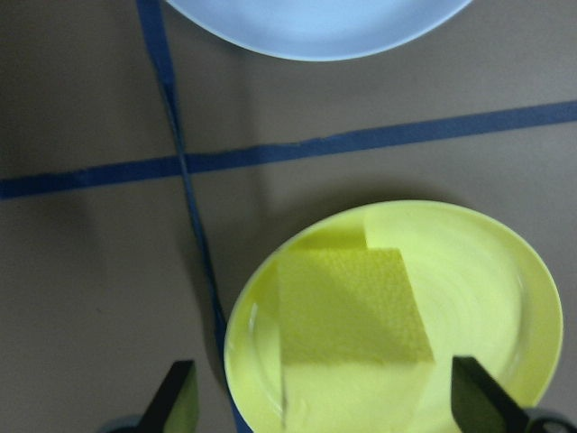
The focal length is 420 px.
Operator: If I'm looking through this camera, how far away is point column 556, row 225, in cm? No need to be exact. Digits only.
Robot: 25
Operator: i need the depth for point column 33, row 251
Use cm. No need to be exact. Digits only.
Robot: 24
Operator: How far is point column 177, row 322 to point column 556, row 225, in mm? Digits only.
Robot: 235
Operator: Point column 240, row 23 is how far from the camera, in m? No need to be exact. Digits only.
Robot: 0.20
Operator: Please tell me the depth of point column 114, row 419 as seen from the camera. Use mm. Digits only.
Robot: 284
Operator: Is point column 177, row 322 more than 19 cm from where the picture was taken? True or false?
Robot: true
